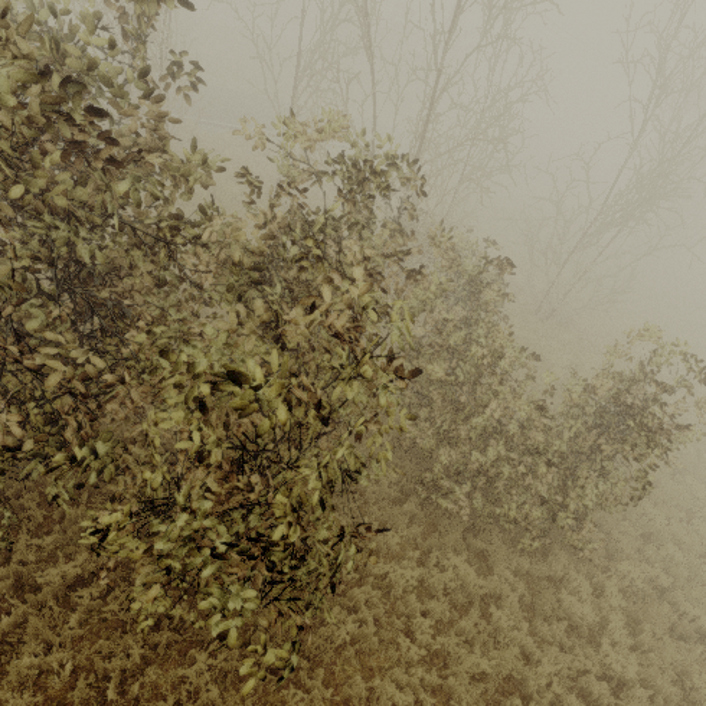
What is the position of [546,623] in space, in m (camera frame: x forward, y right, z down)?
(7.89, 3.57, 4.96)

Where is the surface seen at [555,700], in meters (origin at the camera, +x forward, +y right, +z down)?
(6.87, 3.28, 5.63)

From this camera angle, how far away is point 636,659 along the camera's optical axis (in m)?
7.74

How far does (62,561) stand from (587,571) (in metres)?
9.78

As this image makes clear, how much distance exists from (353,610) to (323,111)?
7.49 meters

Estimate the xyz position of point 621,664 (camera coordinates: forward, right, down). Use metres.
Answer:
(7.58, 4.85, 5.62)

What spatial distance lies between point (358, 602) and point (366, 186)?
637 cm

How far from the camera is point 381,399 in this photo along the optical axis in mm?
3370

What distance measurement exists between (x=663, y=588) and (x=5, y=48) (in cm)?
1328

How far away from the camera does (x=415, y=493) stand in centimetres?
929

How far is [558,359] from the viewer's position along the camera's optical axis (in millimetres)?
15554

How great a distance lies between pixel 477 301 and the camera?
29.2 feet

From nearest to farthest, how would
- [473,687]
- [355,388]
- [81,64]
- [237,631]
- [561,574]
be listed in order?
1. [355,388]
2. [237,631]
3. [81,64]
4. [473,687]
5. [561,574]

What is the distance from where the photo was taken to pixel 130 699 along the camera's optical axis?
6.00 meters

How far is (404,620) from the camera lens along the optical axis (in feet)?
24.5

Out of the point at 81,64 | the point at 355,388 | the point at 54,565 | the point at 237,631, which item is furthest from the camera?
the point at 54,565

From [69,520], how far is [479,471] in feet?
22.6

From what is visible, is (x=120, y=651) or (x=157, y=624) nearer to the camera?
(x=120, y=651)

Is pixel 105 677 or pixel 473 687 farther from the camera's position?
pixel 473 687

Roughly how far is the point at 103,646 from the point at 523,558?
7266mm

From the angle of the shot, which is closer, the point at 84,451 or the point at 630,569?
the point at 84,451

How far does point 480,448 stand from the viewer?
8413 mm
